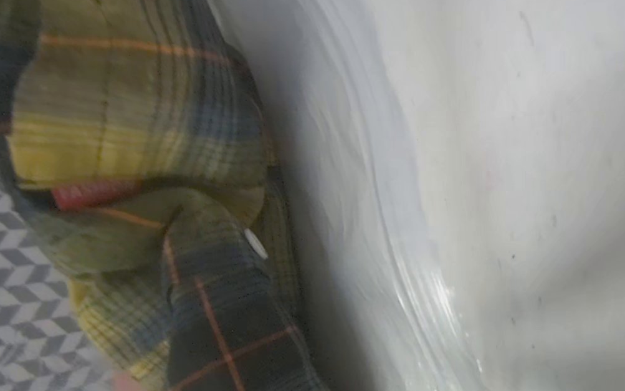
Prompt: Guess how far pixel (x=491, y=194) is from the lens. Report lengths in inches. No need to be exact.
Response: 4 inches

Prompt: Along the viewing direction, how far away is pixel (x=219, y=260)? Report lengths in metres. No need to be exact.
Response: 0.16 metres

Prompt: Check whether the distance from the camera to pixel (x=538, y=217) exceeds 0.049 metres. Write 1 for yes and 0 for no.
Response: 1

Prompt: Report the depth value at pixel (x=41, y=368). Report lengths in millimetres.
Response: 693 millimetres

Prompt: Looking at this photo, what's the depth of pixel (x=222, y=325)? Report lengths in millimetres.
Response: 153 millimetres

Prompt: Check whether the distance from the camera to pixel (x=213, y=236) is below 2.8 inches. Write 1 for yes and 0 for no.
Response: 0

